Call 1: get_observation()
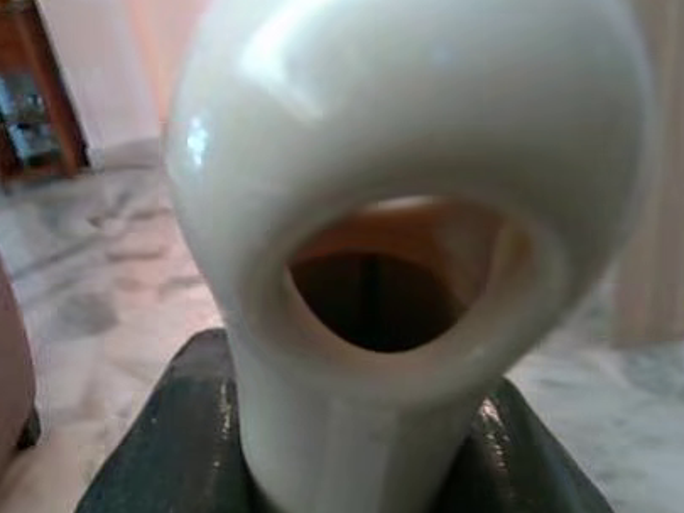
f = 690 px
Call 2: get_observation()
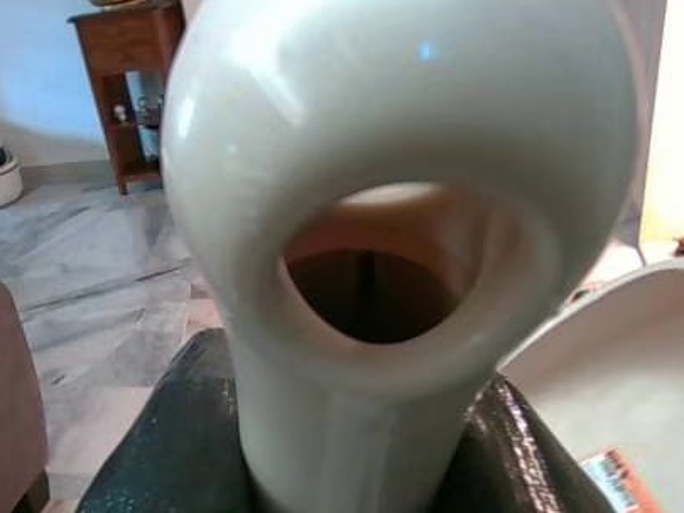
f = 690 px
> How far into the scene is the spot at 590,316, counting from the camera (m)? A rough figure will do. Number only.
0.44
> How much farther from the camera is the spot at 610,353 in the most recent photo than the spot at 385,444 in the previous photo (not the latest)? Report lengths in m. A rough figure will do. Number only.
0.40
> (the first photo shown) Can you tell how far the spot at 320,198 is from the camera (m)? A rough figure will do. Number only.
0.06
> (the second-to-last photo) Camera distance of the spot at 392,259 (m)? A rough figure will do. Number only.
0.07
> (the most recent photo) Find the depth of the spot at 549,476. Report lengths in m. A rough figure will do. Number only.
0.06
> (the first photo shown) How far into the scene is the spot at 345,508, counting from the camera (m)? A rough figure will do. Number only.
0.06
